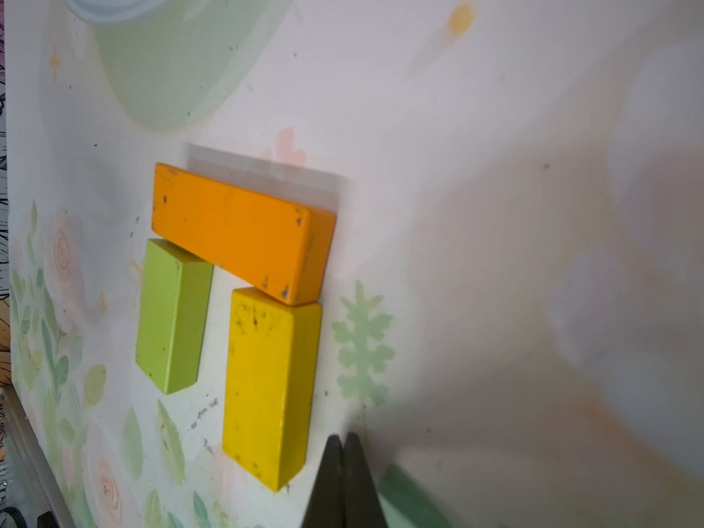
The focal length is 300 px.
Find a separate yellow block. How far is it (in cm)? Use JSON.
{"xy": [274, 332], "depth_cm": 9.3}
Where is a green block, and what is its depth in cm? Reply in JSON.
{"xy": [177, 273], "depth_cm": 12.0}
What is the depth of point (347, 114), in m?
0.089
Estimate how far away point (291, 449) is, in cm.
10.2
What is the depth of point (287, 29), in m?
0.098
